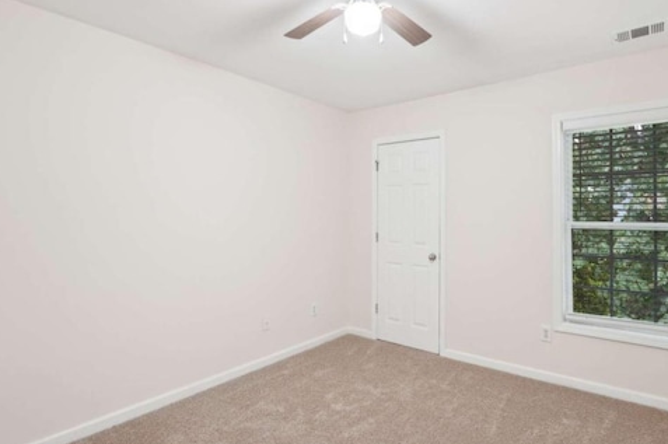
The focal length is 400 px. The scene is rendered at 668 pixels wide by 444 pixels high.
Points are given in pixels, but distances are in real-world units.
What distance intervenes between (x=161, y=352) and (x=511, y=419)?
249 centimetres

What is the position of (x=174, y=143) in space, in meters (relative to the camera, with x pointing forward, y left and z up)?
(3.04, 1.17, 0.58)

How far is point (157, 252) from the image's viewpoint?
2.96 meters

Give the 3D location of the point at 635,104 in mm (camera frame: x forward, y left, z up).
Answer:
(2752, -2176, 848)

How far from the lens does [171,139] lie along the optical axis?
302 cm

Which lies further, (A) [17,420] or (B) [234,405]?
(B) [234,405]

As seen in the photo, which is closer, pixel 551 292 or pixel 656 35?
pixel 656 35

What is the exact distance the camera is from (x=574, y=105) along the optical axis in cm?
303

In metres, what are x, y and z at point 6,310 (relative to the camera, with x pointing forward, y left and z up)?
(2.31, 1.79, -0.49)

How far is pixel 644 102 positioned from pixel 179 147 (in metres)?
3.39

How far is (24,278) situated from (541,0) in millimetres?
3257

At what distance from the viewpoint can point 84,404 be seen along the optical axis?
8.46ft

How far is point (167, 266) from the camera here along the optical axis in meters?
3.02

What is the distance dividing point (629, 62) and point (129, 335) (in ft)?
13.2

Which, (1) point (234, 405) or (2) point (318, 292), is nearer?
(1) point (234, 405)

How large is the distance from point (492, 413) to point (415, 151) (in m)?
2.48

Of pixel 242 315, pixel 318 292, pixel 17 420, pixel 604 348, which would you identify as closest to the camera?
pixel 17 420

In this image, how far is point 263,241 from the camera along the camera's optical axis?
369 cm

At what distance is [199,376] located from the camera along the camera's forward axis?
318cm

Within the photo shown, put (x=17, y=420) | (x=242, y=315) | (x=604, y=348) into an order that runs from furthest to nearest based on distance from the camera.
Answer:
(x=242, y=315), (x=604, y=348), (x=17, y=420)

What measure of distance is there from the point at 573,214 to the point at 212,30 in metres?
3.05

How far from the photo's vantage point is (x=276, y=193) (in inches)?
150

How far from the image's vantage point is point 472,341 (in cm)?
362
